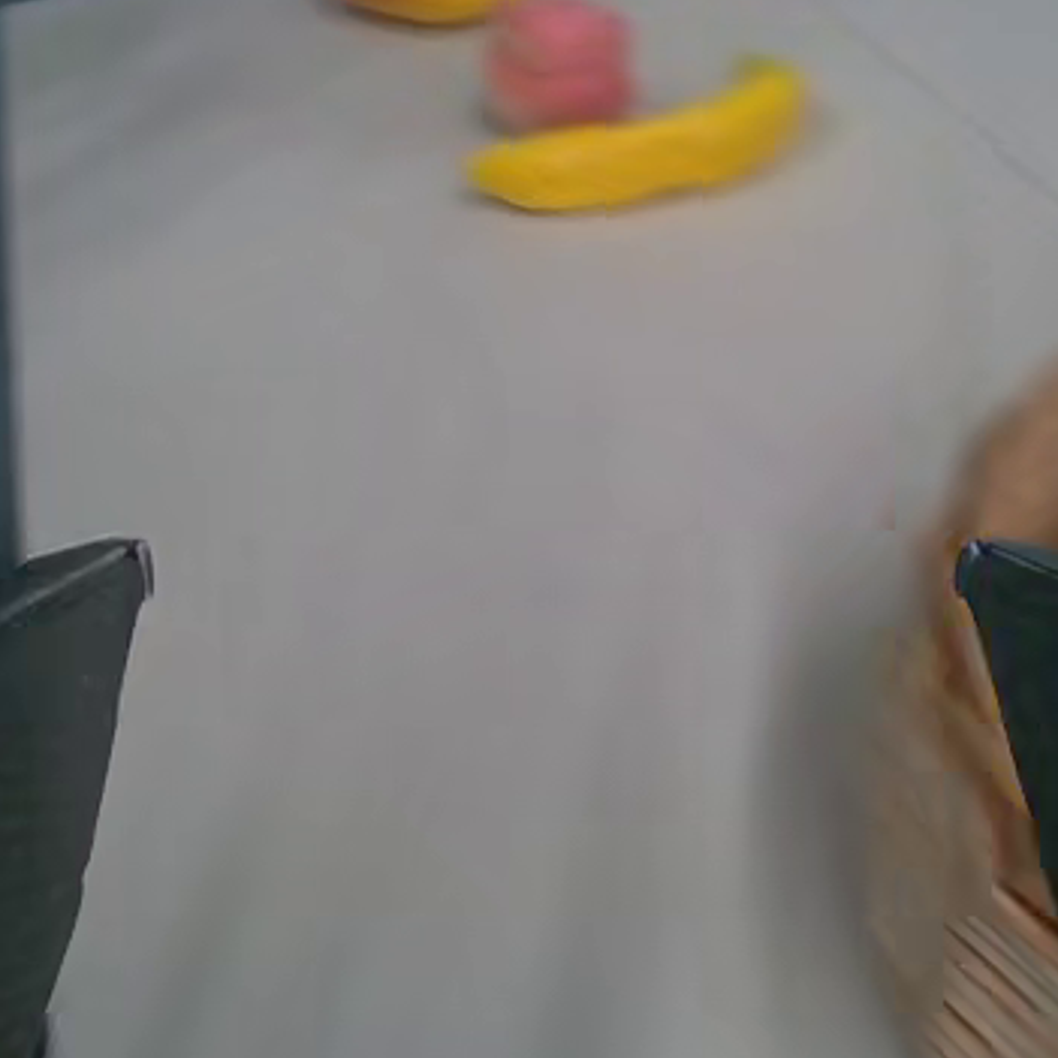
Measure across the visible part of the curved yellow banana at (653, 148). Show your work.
Real size ≈ 12.7 cm
Edges: (500, 201), (805, 97)
Size in pixels = √((805 - 500)² + (201 - 97)²) = 322 px
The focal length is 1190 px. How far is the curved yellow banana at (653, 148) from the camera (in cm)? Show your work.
Distance = focal length × real size / size in pixels = 1190 × 12.7 / 322 = 46.9 cm
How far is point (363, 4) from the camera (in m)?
0.568
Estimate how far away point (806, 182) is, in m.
0.460
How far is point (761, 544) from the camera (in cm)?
33.6
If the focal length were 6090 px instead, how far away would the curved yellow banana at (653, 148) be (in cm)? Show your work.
Distance = focal length × real size / size in pixels = 6090 × 12.7 / 322 = 240.2 cm
